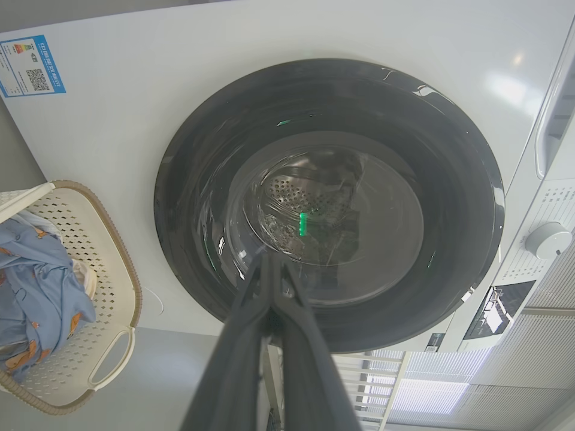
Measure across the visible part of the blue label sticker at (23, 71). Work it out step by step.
Physical size ≈ 6.5 cm
Endpoints: (18, 39), (27, 95)
Size in the image = √((27 - 18)² + (95 - 39)²) = 57 px
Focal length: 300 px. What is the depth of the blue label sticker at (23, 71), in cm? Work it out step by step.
Distance = focal length · physical size / size in the image = 300 · 6.5 / 57 = 34.2 cm
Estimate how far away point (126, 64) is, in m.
0.331
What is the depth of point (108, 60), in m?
0.331
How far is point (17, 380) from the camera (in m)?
0.375
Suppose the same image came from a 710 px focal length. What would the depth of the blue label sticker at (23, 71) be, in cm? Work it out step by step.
Distance = focal length · physical size / size in the image = 710 · 6.5 / 57 = 81.0 cm
